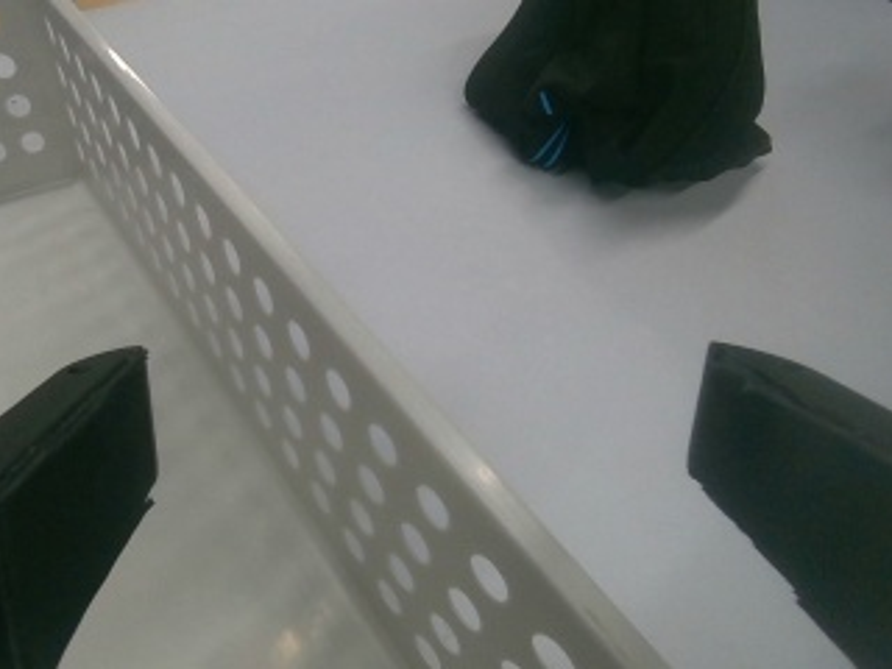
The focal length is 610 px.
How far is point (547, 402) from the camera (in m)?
0.210
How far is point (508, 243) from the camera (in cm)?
26.1
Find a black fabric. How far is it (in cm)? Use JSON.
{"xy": [617, 82], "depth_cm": 24.6}
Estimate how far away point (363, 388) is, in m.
0.114
